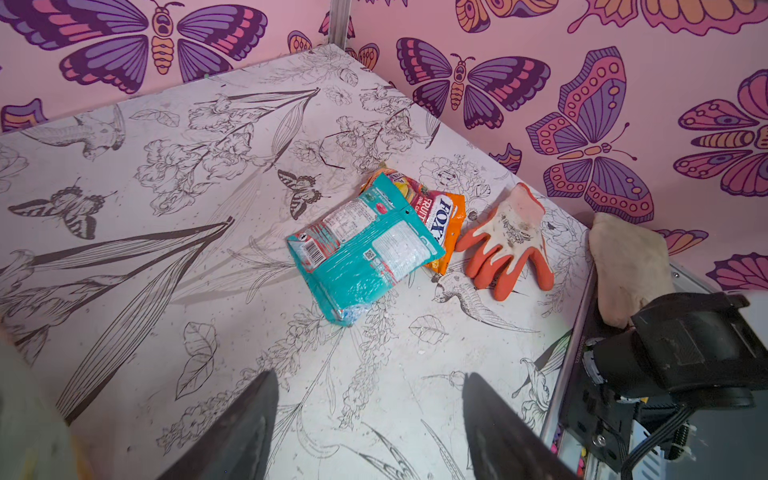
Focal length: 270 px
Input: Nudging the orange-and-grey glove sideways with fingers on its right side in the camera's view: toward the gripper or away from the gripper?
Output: Toward the gripper.
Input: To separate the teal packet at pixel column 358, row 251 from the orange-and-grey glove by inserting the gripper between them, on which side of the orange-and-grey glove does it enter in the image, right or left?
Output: Left.
